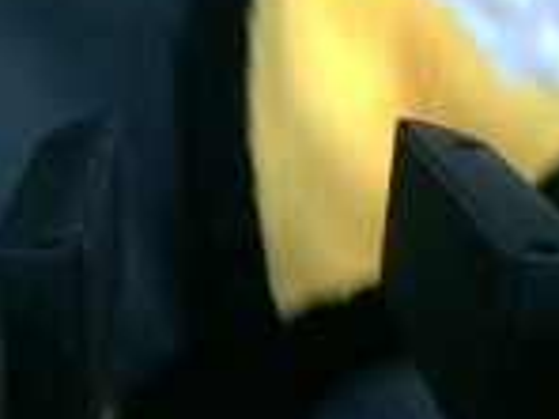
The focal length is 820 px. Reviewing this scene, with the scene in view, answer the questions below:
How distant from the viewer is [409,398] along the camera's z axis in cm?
11.9

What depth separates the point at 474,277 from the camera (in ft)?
0.263

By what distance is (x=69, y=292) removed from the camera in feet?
0.237

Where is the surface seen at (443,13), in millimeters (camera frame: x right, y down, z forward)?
(33, -40, 169)

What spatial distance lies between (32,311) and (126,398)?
4.6 cm

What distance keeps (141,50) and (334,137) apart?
40mm

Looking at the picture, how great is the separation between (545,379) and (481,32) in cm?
10.7

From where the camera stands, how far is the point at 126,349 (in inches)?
4.72

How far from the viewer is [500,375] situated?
77 millimetres

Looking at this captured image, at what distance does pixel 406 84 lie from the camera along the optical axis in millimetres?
158

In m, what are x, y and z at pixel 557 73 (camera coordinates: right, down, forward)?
(0.054, -0.027, 0.168)

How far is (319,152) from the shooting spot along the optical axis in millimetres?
145

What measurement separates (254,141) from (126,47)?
0.033 metres

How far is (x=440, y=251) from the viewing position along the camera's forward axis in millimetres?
89

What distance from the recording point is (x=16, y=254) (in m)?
0.071

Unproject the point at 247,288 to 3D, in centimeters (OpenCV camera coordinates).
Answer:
(-0.5, 1.2, 12.6)
